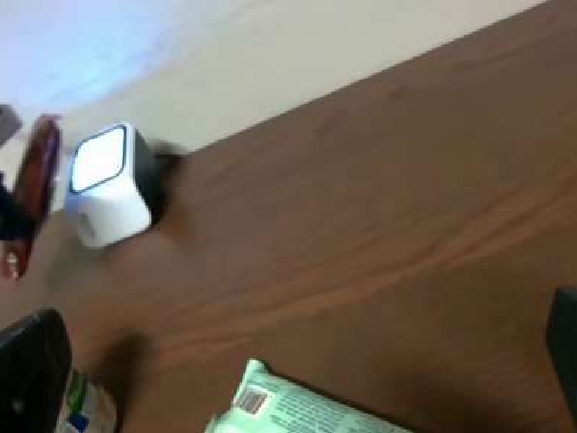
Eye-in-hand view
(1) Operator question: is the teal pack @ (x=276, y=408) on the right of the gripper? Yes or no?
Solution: No
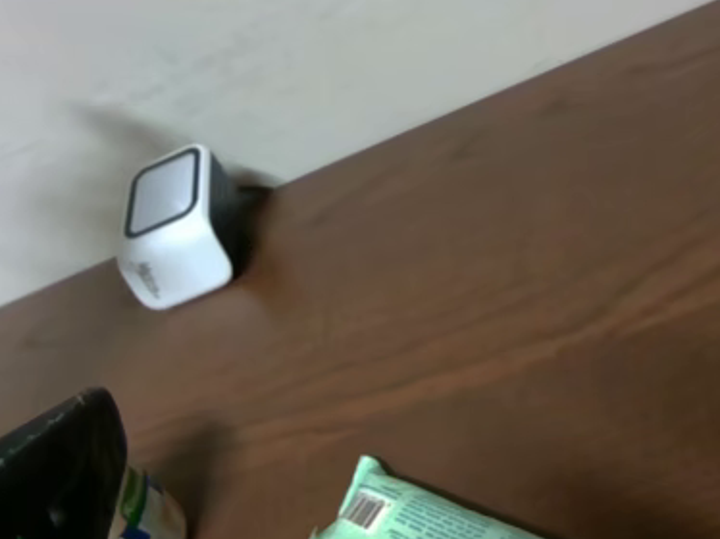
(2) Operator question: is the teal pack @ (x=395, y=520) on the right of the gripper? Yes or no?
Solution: No
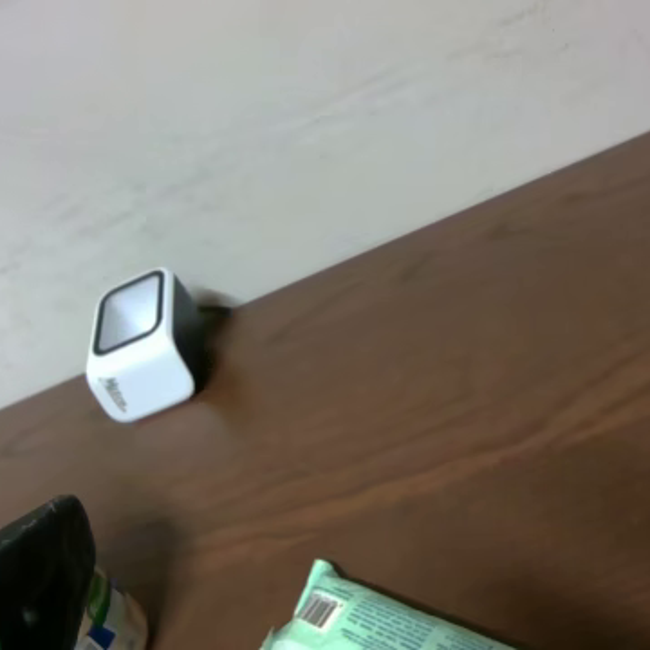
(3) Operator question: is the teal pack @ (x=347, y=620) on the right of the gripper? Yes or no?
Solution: No
